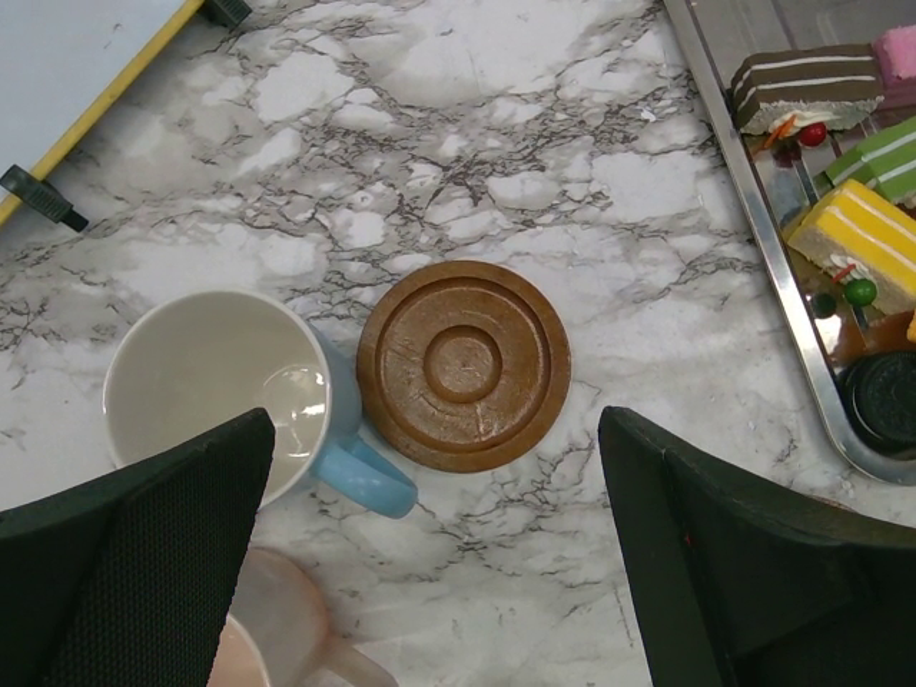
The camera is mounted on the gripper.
**Determine whether the tray at (x=720, y=32) lies to the left or right of the gripper fingers in image coordinates.**
right

**Would the gripper's fingertips need to travel more than 7 cm in a straight line to reach the brown saucer at (x=463, y=358)? Return a boolean.**
true

**The tray at (x=720, y=32) stays where it is. Does the brown saucer at (x=463, y=358) need to move up or down in the image to get there?**
up

